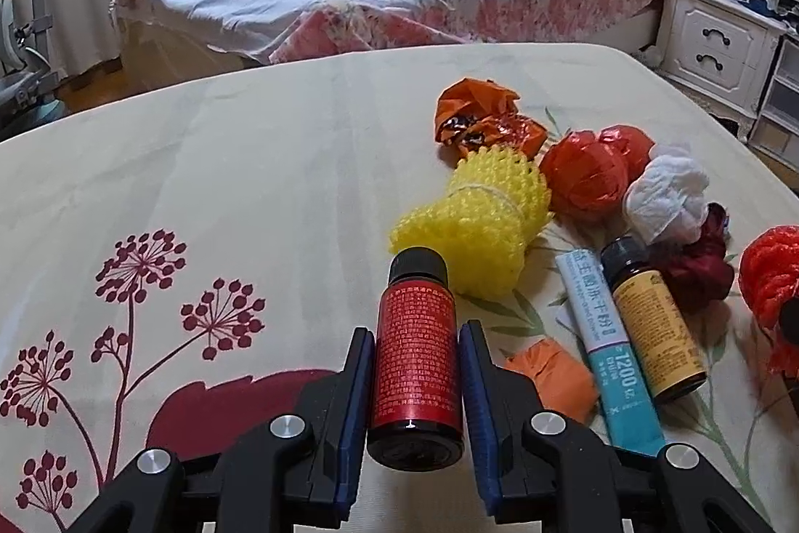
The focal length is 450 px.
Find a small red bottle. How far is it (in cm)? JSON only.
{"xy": [415, 422], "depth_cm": 9.3}
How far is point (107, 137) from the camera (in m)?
0.310
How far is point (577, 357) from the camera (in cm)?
16.8
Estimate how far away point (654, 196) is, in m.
0.183
